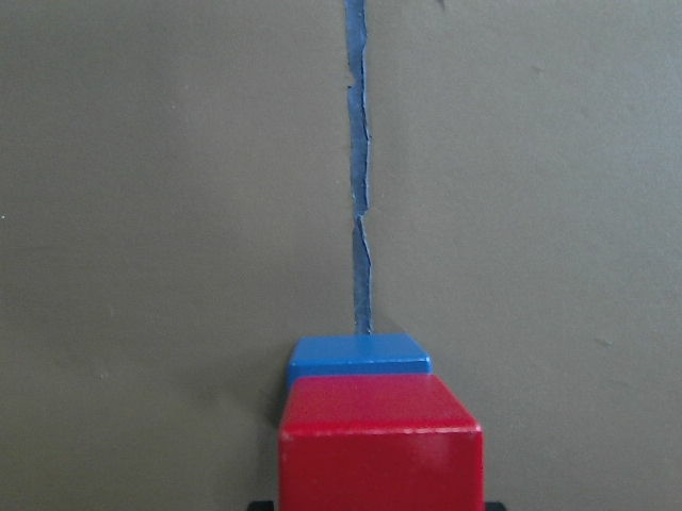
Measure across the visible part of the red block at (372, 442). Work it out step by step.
Actual size ≈ 5.0 cm
Opposite edges: (279, 442), (482, 442)
Size in the image = 482 - 279 = 203 px
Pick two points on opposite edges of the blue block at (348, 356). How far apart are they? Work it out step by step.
Actual size ≈ 5.0 cm
Opposite edges: (289, 363), (423, 349)
Size in the image = sqrt((423 - 289)^2 + (363 - 349)^2) = 135 px
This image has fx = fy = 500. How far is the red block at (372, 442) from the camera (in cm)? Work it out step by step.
Distance from the camera = focal length * actual size / size in the image = 500 * 5.0 / 203 = 12.3 cm
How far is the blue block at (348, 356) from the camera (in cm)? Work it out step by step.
Distance from the camera = focal length * actual size / size in the image = 500 * 5.0 / 135 = 18.5 cm
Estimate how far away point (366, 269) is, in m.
0.219
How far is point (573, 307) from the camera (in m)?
0.222
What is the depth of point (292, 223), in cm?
21.7
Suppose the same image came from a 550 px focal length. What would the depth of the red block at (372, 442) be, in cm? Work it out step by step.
Distance from the camera = focal length * actual size / size in the image = 550 * 5.0 / 203 = 13.5 cm
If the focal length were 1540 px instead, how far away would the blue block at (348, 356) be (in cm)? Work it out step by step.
Distance from the camera = focal length * actual size / size in the image = 1540 * 5.0 / 135 = 57.0 cm
